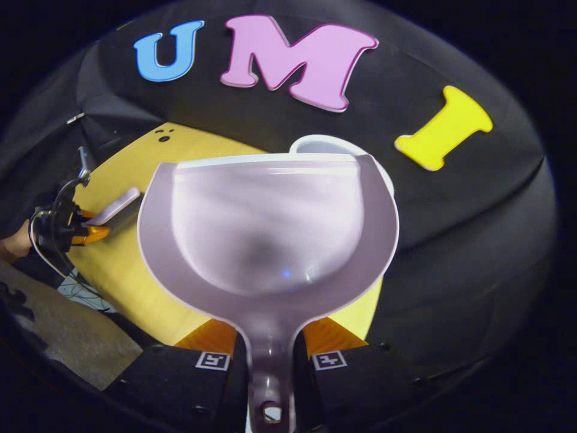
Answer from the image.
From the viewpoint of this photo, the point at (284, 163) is 17 centimetres away.
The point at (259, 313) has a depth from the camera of 12 centimetres.
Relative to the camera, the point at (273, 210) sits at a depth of 17 centimetres.
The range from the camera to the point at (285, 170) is 17 centimetres.
